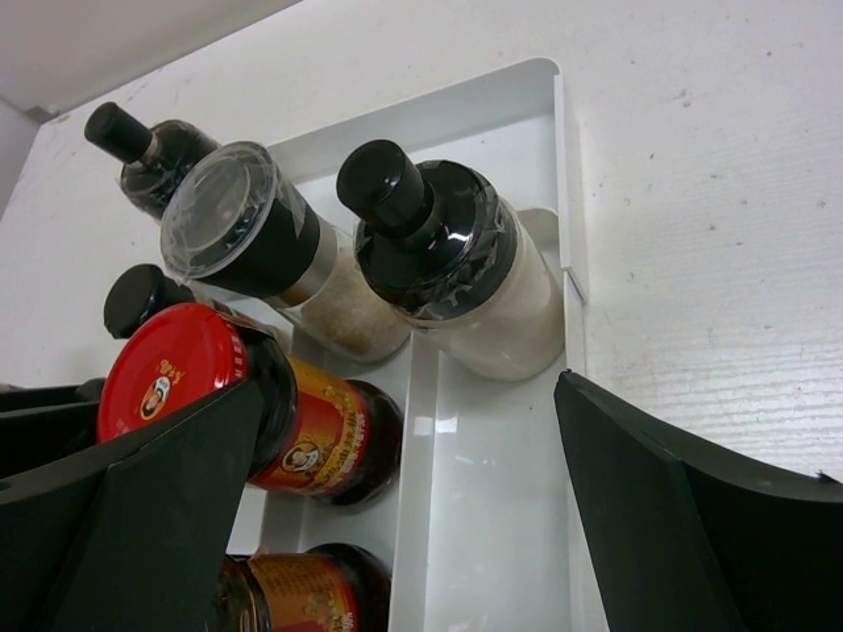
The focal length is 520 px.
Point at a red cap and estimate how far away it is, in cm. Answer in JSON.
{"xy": [186, 352], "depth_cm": 17.9}
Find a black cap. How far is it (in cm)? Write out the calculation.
Pixel: (112, 128)
Edges: (105, 151), (131, 116)
Size in the image = √((131 - 105)² + (151 - 116)²) = 44 px
Physical size ≈ 2.4 cm
Depth = focal length × physical size / size in the image = 520 × 2.4 / 44 = 28.4 cm
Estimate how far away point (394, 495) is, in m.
0.271
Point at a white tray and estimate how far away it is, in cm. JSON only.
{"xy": [478, 532], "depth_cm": 24.8}
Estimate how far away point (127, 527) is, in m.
0.082
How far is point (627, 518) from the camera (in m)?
0.097
